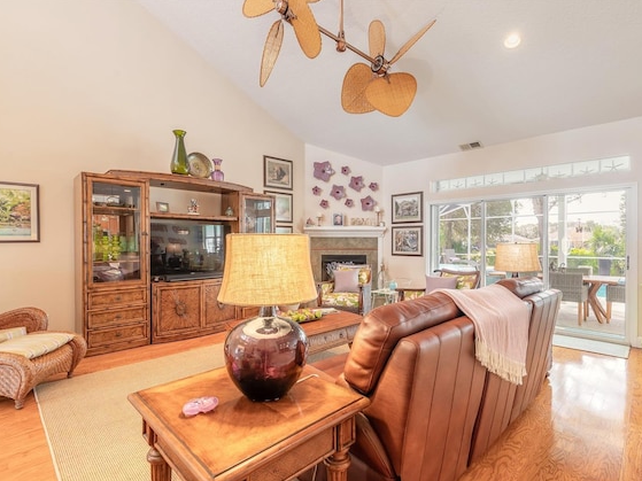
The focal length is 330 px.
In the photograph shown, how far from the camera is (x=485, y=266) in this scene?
521 cm

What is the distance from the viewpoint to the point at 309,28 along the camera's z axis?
7.22 feet

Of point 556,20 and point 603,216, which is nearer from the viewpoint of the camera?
point 556,20

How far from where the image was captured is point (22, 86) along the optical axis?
3393 mm

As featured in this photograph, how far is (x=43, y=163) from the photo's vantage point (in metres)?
3.51

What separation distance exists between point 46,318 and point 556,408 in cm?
440

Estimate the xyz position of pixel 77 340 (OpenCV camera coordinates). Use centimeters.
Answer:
(-210, 86, 289)

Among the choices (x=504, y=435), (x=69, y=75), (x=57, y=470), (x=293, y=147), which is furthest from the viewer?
(x=293, y=147)

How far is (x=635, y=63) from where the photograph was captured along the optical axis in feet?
10.1

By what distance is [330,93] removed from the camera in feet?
14.4

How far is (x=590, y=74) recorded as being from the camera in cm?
328

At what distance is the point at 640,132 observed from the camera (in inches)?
150

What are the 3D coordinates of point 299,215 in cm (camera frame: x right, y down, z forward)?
(-37, -43, 565)

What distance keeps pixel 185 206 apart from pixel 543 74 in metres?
4.48

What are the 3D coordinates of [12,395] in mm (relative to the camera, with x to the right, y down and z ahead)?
(-2191, 1100, 2374)

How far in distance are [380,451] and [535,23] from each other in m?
3.52

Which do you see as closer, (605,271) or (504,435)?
(504,435)

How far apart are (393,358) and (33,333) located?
322 centimetres

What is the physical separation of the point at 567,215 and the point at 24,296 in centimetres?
652

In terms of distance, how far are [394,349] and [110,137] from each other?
4158 mm

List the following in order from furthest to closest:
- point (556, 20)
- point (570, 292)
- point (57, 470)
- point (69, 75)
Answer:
point (570, 292) → point (69, 75) → point (556, 20) → point (57, 470)

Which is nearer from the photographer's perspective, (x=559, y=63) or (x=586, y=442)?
(x=586, y=442)

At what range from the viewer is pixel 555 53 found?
3101 millimetres
